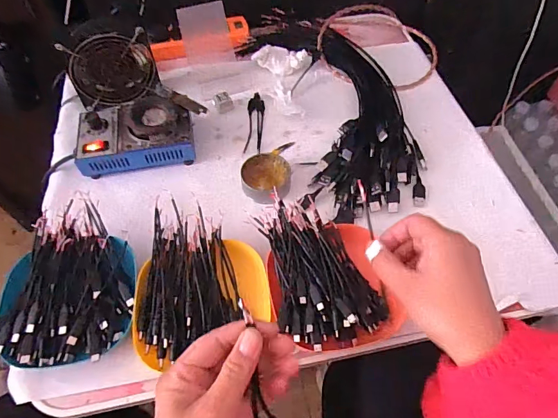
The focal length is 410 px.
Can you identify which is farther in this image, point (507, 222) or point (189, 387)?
point (507, 222)

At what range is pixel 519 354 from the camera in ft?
0.885

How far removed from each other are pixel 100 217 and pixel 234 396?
29.8cm

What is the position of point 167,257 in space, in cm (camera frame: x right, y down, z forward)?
(-12.2, 5.3, 45.2)

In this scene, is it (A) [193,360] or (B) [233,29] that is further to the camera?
(B) [233,29]

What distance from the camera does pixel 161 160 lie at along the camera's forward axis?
21.50 inches

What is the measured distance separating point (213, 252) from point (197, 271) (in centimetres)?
2.8

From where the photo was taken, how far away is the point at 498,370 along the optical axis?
0.882 ft

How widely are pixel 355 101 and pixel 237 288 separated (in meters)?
0.336

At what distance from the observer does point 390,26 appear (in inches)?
28.74

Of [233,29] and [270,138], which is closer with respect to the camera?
[270,138]

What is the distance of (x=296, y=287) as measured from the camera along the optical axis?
0.423 metres

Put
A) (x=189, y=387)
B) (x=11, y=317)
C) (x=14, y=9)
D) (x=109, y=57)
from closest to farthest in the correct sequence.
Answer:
(x=189, y=387), (x=11, y=317), (x=109, y=57), (x=14, y=9)

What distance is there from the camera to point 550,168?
922 millimetres

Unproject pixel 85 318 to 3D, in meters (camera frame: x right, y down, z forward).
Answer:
(-0.199, 0.112, 0.426)

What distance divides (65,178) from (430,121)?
51.7 centimetres

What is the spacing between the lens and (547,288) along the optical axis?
453 millimetres

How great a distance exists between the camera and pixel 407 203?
1.706ft

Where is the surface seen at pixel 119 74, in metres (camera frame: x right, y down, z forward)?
(-0.232, -0.196, 0.601)

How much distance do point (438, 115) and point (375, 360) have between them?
0.363m

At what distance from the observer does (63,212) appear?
0.482 meters

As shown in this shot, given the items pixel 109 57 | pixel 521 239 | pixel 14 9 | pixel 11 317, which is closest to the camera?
pixel 11 317

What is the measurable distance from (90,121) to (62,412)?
1.154 ft
